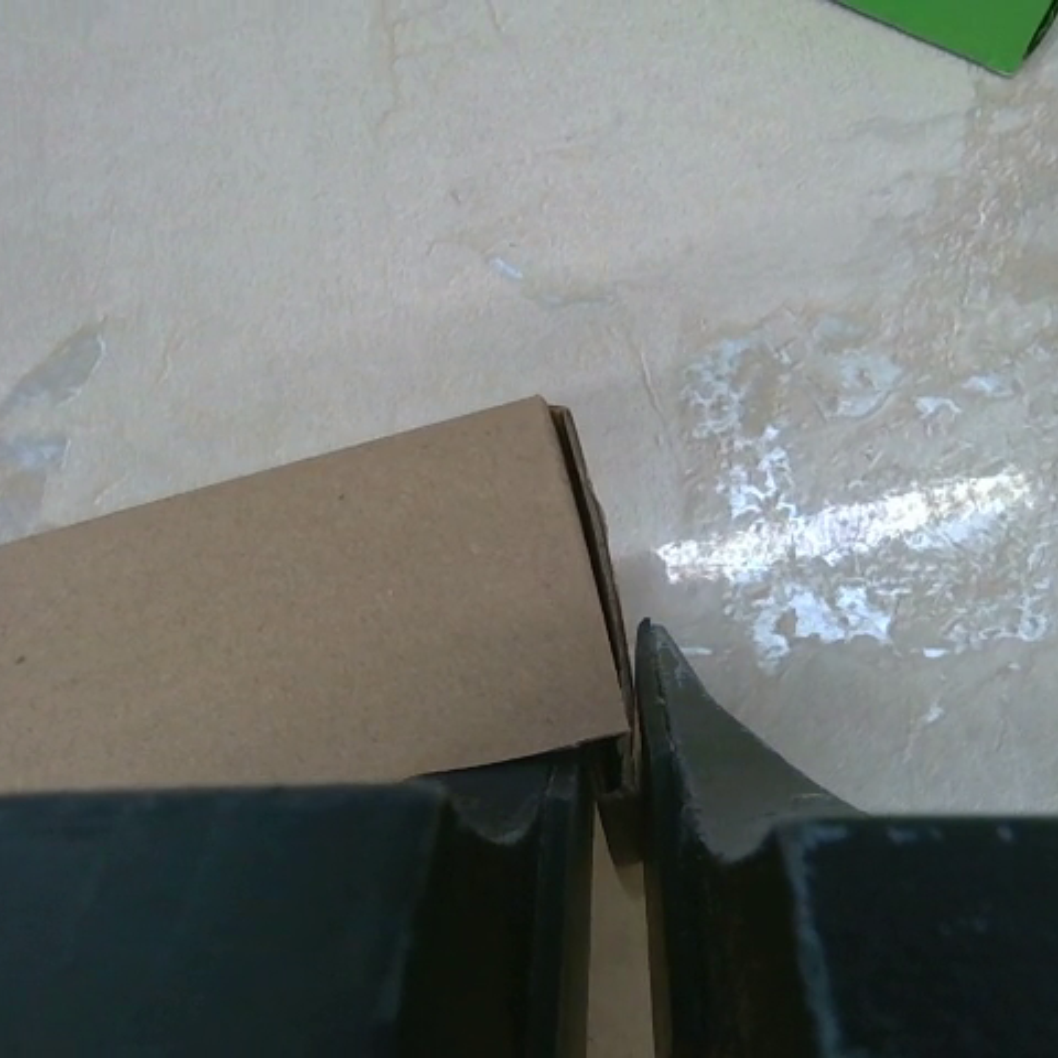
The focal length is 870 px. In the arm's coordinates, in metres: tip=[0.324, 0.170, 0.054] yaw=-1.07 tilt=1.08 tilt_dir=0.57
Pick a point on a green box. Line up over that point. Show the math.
Green box: pixel (992, 34)
Going straight down, the gripper lands at: (617, 646)
Error right in the picture ≈ 0.081 m
Error up in the picture ≈ 0.137 m
Picture right, in the arm's axes = (cos(yaw), sin(yaw)) = (cos(-1.07), sin(-1.07)) = (0.480, -0.877)
Picture up, in the arm's axes = (-sin(yaw), cos(yaw)) = (0.877, 0.480)
Move = error right × picture right + error up × picture up = 0.081 × (0.480, -0.877) + 0.137 × (0.877, 0.480) = (0.159, -0.005) m
Goal = tip + move = (0.324, 0.170) + (0.159, -0.005) = (0.483, 0.165) m
Distance to move = √(0.159² + (-0.005)²) = 0.159 m
Already lined up (within 0.02 m)? 0.159 ≥ 0.02, so no
